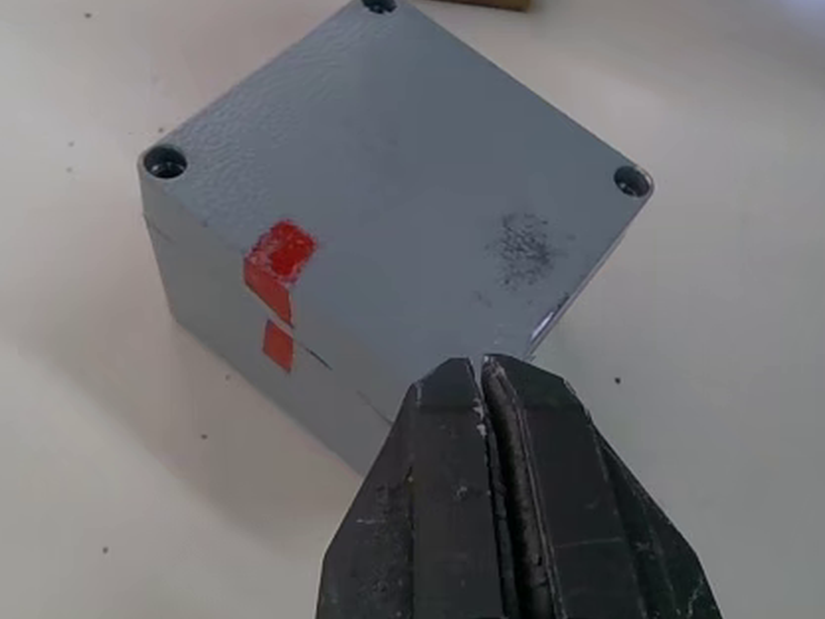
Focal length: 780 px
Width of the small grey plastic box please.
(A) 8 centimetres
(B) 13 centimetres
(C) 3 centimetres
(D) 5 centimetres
A
